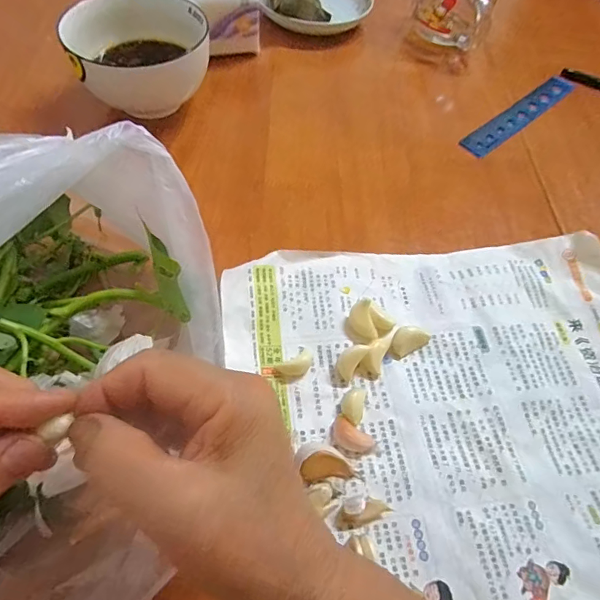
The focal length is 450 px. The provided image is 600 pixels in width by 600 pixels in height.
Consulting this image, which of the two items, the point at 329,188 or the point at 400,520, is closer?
the point at 400,520

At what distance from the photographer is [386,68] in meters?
0.581

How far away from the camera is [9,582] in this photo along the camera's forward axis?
24.8cm

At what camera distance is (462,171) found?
47.8cm

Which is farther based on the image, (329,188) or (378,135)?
(378,135)

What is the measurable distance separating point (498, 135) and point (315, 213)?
250 mm

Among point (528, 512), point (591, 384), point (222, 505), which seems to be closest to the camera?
point (222, 505)

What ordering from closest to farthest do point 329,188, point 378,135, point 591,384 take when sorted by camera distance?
point 591,384 < point 329,188 < point 378,135

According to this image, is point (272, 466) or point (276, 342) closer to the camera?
point (272, 466)

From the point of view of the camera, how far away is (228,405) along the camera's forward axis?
173 mm

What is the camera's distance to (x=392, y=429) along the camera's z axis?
12.43 inches

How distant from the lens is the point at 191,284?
0.300m

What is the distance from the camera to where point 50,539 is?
260 mm

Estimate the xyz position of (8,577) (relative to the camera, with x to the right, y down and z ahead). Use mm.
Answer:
(-160, 152, 249)

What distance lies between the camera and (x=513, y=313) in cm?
37.0

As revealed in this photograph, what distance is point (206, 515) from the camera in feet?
0.512

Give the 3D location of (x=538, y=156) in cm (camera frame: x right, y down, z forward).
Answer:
(26.3, -15.8, 49.8)

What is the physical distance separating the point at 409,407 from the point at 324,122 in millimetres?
330

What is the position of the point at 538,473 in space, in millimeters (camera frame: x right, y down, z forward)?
(160, 116, 304)

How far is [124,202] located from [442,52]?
516mm

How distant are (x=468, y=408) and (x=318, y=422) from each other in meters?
0.110

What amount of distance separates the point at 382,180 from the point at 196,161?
187 millimetres

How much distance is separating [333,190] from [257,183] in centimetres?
7.4
